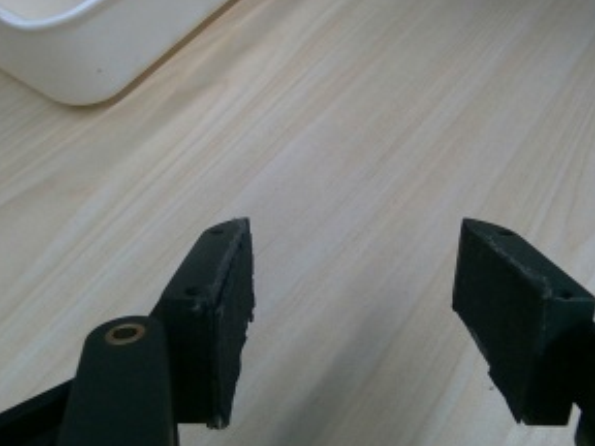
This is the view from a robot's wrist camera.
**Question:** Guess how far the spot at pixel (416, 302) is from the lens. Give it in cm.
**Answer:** Somewhere near 15.9 centimetres.

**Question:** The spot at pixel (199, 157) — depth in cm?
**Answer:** 19.5 centimetres, roughly.

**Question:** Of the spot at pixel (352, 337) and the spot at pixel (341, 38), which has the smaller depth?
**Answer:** The spot at pixel (352, 337), I think.

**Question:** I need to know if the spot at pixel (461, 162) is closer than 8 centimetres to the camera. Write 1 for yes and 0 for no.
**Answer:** 0

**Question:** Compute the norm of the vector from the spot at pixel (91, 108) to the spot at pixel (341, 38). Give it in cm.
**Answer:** I'd say 12.8 centimetres.

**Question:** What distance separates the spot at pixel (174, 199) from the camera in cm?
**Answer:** It's roughly 18.4 centimetres from the lens.

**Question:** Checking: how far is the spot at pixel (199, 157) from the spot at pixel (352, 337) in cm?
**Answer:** Estimated: 10.0 centimetres.

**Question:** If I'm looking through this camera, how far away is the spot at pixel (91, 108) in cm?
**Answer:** 21.1 centimetres.

